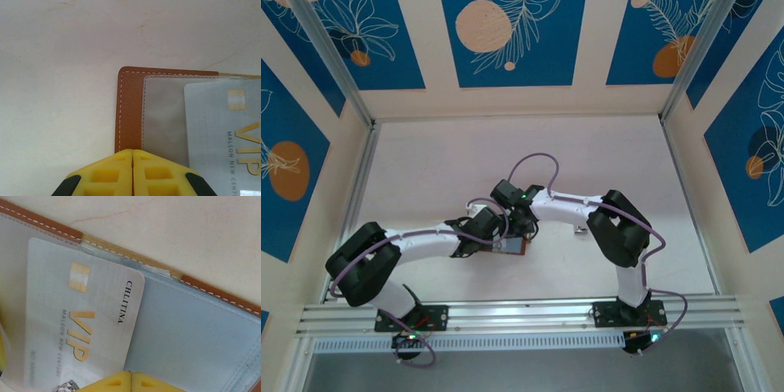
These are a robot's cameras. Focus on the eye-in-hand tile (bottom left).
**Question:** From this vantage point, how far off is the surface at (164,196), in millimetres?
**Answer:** about 83 mm

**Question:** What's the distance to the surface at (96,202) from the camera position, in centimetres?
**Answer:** about 9.1 cm

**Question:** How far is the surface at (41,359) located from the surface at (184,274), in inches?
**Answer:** about 3.7 in

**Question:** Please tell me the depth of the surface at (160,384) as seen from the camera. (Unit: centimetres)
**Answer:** about 7.7 cm

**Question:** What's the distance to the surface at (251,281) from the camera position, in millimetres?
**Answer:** about 83 mm

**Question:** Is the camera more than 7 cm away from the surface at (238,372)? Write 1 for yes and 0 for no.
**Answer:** 1

